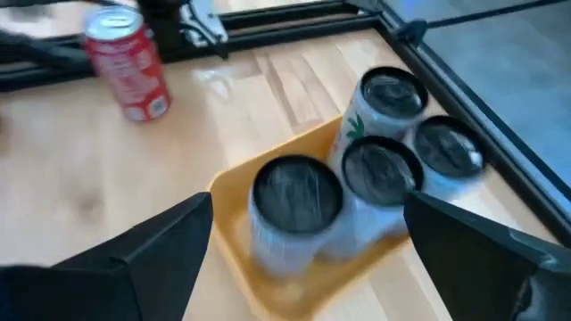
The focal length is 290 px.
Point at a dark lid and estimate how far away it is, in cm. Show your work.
Location: (298, 192)
Opposite edges: (253, 194), (342, 194)
Apparent size = 342 - 253 = 89 px
Actual size ≈ 5.5 cm
Distance = focal length * actual size / apparent size = 290 * 5.5 / 89 = 17.9 cm
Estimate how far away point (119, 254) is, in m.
0.061
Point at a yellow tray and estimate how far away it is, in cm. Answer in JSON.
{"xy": [288, 300], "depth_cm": 28.0}
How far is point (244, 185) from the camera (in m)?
0.295
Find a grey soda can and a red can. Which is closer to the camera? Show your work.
Grey soda can: pixel (447, 145), depth ≈ 20.7 cm
Red can: pixel (119, 45), depth ≈ 28.3 cm
Depths: 20.7 < 28.3
Answer: grey soda can
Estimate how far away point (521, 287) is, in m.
0.062
